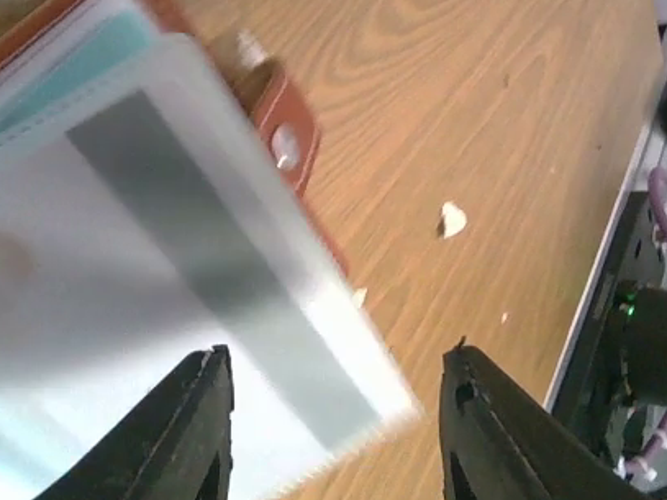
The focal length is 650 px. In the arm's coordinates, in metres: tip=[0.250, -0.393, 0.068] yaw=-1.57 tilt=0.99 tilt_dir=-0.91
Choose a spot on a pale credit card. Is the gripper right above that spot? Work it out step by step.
Pale credit card: pixel (136, 250)
Going straight down, the gripper lands at: (180, 356)
Error right in the image ≈ -0.012 m
Error up in the image ≈ 0.020 m
Image right, in the arm's axes = (cos(yaw), sin(yaw)) = (cos(-1.57), sin(-1.57)) = (0.001, -1.000)
Image up, in the arm's axes = (-sin(yaw), cos(yaw)) = (1.000, 0.001)
Move = error right × image right + error up × image up = -0.012 × (0.001, -1.000) + 0.020 × (1.000, 0.001) = (0.020, 0.012) m
Goal = tip + move = (0.250, -0.393) + (0.020, 0.012) = (0.270, -0.381) m
Distance to move = √(0.020² + 0.012²) = 0.023 m
Lined up (within 0.02 m)? 0.023 ≥ 0.02, so no
